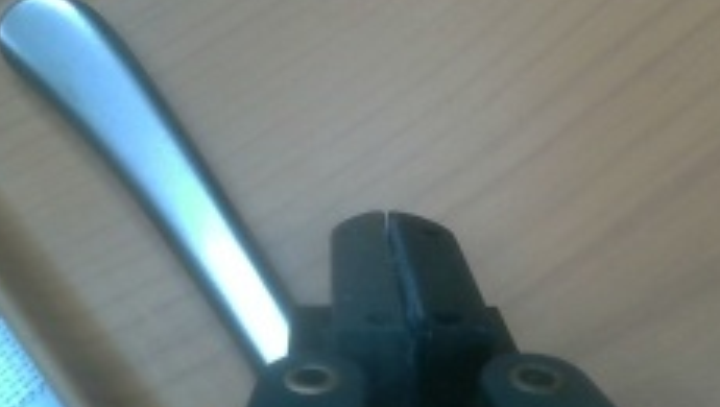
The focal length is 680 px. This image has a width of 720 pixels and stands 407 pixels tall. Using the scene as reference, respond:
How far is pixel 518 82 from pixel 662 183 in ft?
0.104

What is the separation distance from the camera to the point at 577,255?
0.120m

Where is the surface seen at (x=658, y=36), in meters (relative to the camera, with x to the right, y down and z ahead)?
(0.057, -0.032, 0.136)

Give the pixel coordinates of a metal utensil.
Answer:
(126, 148)

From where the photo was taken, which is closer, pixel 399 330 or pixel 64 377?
pixel 399 330

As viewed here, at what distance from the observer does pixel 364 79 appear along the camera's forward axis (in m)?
0.129

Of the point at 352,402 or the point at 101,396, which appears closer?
the point at 352,402

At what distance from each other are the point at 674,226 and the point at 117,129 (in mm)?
100

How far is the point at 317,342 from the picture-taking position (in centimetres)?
7.9

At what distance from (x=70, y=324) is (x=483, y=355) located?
0.229ft

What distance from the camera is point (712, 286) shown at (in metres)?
0.120

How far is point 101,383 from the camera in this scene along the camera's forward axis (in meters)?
0.105

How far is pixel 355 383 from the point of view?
0.227 feet

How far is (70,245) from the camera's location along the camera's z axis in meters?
0.116

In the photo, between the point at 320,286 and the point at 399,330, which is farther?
the point at 320,286

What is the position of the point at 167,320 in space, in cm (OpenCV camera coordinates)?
(-3.3, 2.0, 11.2)

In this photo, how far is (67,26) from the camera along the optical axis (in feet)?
0.408
